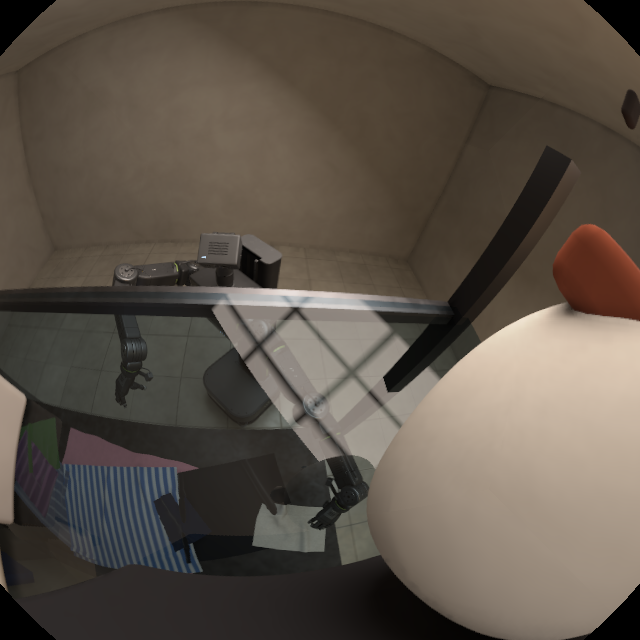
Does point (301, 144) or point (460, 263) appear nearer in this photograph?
point (301, 144)

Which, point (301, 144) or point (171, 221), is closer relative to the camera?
point (301, 144)

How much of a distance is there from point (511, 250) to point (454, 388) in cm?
43.3

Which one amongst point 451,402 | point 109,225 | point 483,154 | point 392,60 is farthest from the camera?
point 109,225

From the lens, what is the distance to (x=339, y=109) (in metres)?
1.734

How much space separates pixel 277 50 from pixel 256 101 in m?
0.541

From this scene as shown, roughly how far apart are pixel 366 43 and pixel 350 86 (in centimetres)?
49.6

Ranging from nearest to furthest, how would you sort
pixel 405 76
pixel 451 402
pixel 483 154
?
1. pixel 451 402
2. pixel 405 76
3. pixel 483 154

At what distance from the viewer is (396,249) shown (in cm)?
320.6

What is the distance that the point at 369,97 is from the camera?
164.2 cm

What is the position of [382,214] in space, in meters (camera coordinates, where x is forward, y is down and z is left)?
(2.749, -1.264, -0.749)

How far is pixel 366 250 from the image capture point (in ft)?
10.389

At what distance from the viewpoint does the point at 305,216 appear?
8.726 feet

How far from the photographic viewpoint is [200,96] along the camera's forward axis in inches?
55.18

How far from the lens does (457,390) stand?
71mm

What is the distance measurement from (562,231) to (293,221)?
8.739 ft

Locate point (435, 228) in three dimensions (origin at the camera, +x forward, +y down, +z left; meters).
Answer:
(2.726, -1.133, -1.430)

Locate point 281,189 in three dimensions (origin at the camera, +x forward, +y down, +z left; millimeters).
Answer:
(2353, -1367, 403)

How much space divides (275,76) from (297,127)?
22.31 inches

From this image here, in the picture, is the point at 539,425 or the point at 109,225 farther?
the point at 109,225

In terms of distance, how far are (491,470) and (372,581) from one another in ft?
0.607

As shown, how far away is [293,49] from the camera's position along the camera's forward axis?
3.955 feet

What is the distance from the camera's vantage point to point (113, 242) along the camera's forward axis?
2322 millimetres
